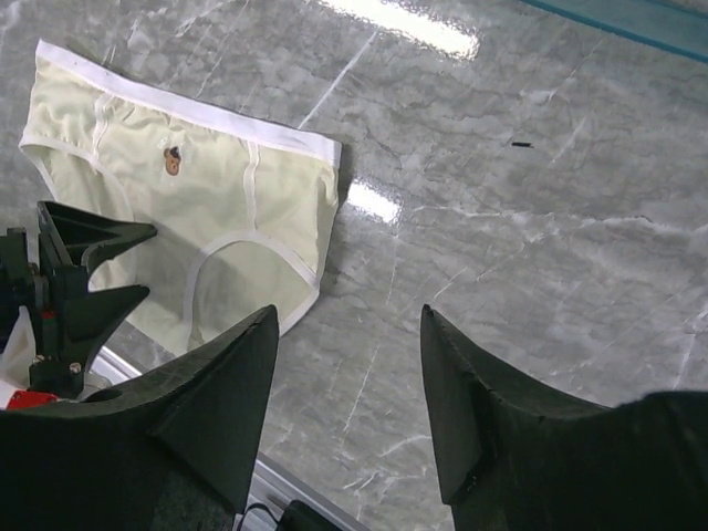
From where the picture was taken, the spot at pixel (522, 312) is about 264 millimeters away.
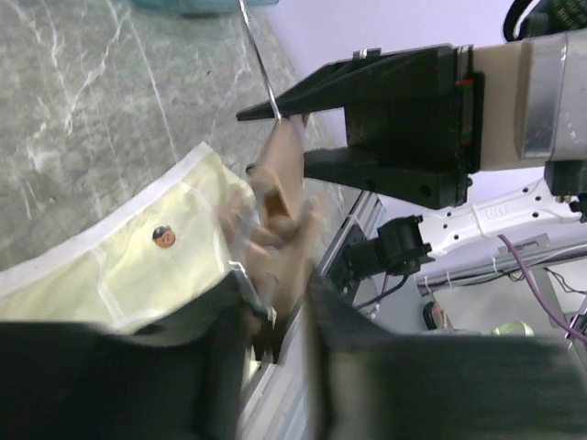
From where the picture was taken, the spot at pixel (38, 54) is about 315 millimeters away.
